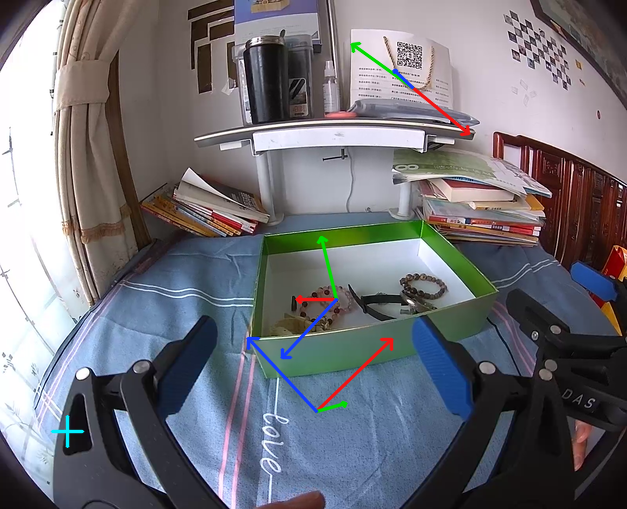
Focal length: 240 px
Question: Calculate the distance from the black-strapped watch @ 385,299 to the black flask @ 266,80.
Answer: A string stretched from the black-strapped watch @ 385,299 to the black flask @ 266,80 would measure 0.383m.

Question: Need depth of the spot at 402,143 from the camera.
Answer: Measured from the camera, the spot at 402,143 is 0.306m away.

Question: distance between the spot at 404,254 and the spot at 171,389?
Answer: Measured in 3D, the distance from the spot at 404,254 to the spot at 171,389 is 0.419m.

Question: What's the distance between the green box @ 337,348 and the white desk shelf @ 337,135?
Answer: Between the green box @ 337,348 and the white desk shelf @ 337,135, the distance is 0.268m.

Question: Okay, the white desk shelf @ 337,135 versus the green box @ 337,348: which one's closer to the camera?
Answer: In the depth comparison of the white desk shelf @ 337,135 and the green box @ 337,348, the closer one is the green box.

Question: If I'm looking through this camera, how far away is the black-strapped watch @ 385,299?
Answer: Seen from the camera, the black-strapped watch @ 385,299 lies at a depth of 0.317m.

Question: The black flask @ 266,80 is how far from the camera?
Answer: From where the picture was taken, the black flask @ 266,80 is about 0.316m away.

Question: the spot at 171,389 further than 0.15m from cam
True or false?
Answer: False.

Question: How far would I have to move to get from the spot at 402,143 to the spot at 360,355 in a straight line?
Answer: The vector from the spot at 402,143 to the spot at 360,355 has a length of 0.284m.

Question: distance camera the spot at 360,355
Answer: Seen from the camera, the spot at 360,355 lies at a depth of 0.230m.

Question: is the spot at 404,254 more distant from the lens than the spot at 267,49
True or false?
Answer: True.

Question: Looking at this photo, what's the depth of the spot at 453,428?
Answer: The estimated depth of the spot at 453,428 from the camera is 0.158m.

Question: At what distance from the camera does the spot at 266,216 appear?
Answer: The distance from the camera to the spot at 266,216 comes out to 0.544m.

